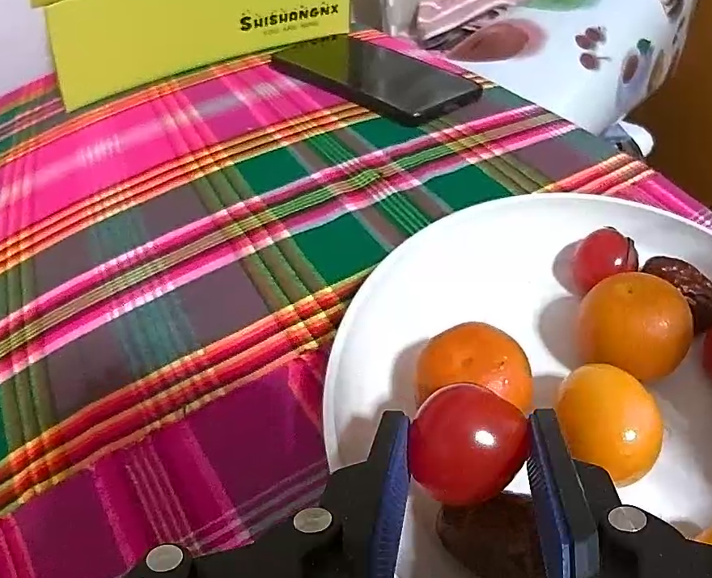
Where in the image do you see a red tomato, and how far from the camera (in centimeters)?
(465, 445), 10.4 centimeters

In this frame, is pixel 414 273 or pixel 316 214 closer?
pixel 414 273

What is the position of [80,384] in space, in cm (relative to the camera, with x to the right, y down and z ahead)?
(-11.0, 3.5, 17.2)

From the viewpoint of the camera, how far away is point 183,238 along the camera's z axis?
0.740 ft

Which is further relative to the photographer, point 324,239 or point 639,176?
point 639,176

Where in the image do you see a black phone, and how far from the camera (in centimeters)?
(379, 74), 32.6 centimeters

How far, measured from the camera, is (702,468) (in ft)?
0.418

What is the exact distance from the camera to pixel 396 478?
96 mm

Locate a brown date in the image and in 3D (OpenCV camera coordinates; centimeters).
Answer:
(496,541), at (3.1, 6.1, 10.6)

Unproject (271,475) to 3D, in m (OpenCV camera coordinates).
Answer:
(-0.028, 0.057, 0.146)

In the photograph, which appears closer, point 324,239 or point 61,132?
point 324,239

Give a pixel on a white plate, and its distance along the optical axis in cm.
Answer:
[386,311], 16.2 cm

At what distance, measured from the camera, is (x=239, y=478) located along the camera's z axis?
0.146m

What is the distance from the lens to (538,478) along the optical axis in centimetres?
9.2

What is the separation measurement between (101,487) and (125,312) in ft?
0.251

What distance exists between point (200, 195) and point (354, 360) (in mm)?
149

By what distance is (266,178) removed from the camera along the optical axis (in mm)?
256

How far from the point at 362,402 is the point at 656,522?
90mm

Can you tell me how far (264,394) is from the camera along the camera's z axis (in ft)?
0.546

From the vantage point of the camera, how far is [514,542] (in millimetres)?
104

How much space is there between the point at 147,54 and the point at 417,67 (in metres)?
0.222
